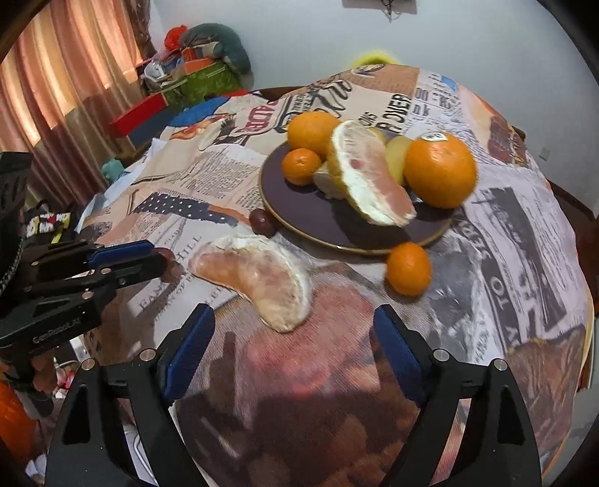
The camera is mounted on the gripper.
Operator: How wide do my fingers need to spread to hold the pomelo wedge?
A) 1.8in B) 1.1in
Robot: A
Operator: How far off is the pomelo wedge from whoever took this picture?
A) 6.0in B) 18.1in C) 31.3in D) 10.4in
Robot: A
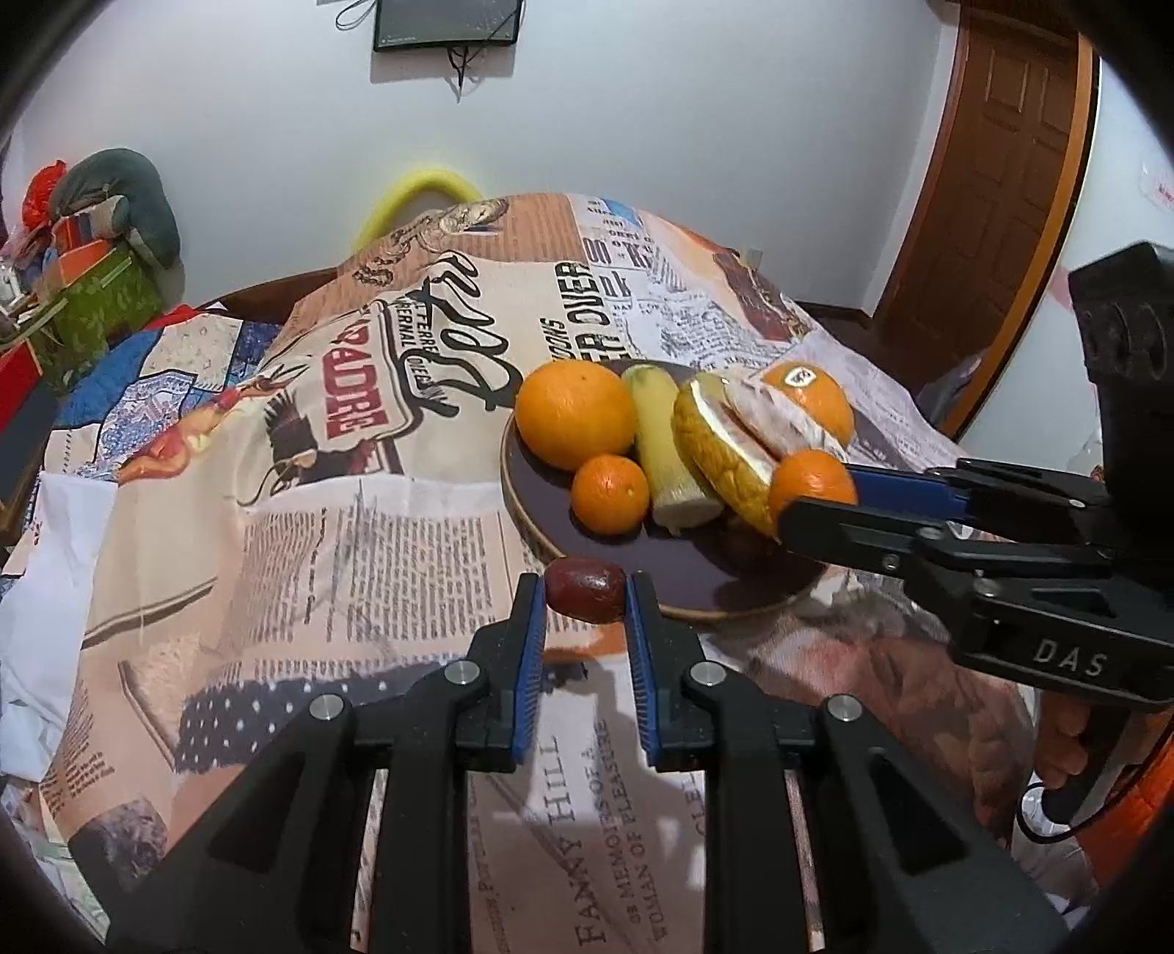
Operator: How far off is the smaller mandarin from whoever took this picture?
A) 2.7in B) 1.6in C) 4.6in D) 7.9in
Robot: D
